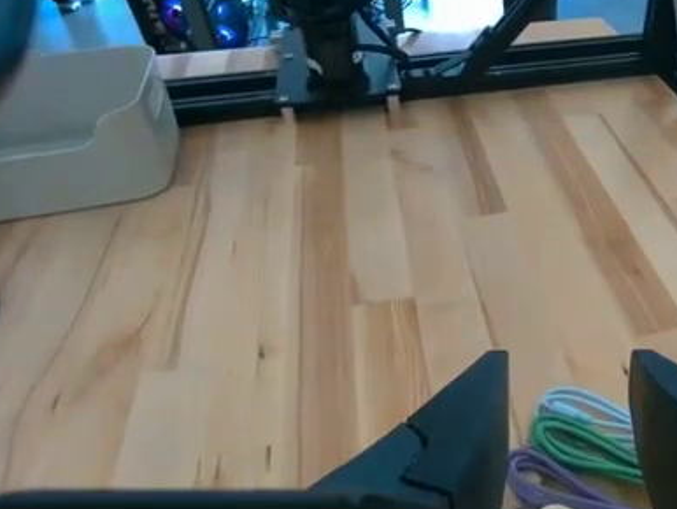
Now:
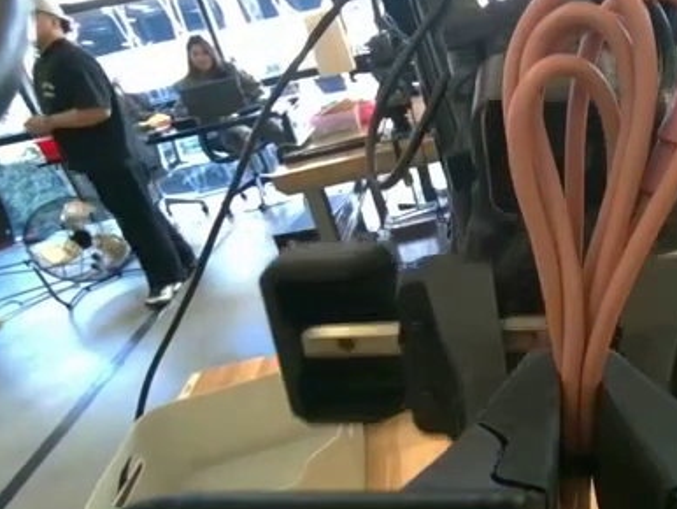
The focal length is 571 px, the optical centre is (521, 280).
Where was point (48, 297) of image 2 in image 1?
out of view
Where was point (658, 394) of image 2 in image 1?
on the gripper
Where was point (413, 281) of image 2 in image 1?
moved
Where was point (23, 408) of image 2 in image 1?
out of view
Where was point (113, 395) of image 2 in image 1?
out of view
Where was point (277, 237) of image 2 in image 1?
out of view
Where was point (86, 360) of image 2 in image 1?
out of view
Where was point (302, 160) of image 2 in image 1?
out of view
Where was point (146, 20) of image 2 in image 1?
out of view
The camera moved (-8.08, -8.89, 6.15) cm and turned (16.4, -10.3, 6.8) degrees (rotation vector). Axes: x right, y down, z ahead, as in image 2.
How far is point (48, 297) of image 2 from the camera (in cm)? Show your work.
In image 1: out of view, so can't triangulate
Estimated depth ≈ 350.3 cm
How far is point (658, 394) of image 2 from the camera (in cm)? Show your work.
In image 1: it moves with the camera, so can't triangulate
Estimated depth ≈ 8.4 cm
